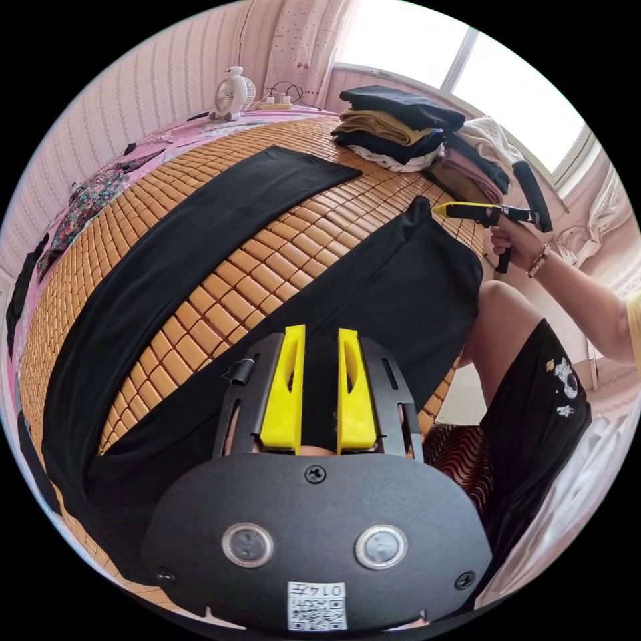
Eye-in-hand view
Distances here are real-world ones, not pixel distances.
Q1. Please compute the straight-line distance between the spot at pixel (194,263) and the spot at pixel (460,242).
A1. approx. 22.2 in

Q2. Does the spot at pixel (460,242) appear deeper in the image than the spot at pixel (413,469)?
A2. yes

Q3. depth check: the spot at pixel (219,396) vs the spot at pixel (194,263), which is farther
A3. the spot at pixel (194,263)

